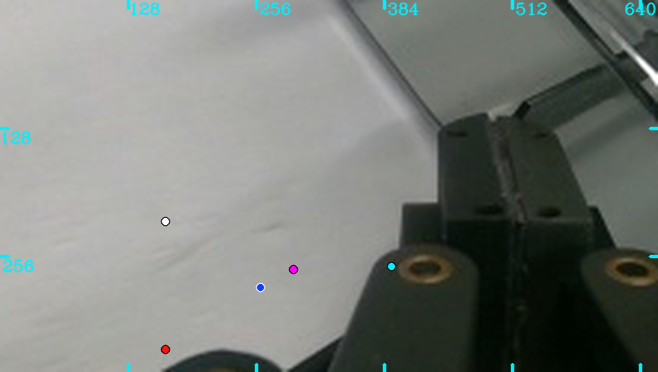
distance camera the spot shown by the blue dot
108 mm
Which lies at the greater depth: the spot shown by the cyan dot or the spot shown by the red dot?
the spot shown by the red dot
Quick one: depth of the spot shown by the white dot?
112 mm
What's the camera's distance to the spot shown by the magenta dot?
110 mm
